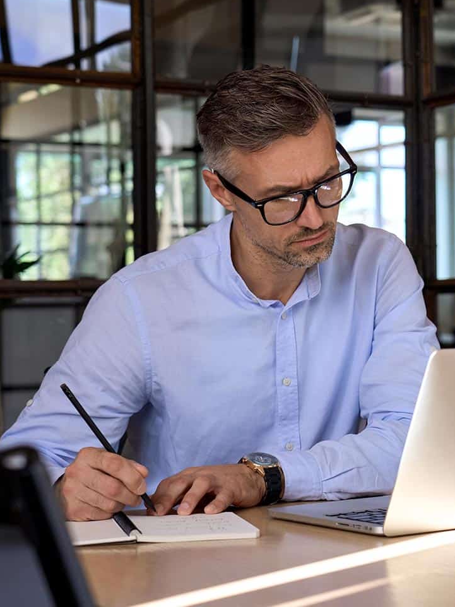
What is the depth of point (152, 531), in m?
1.404
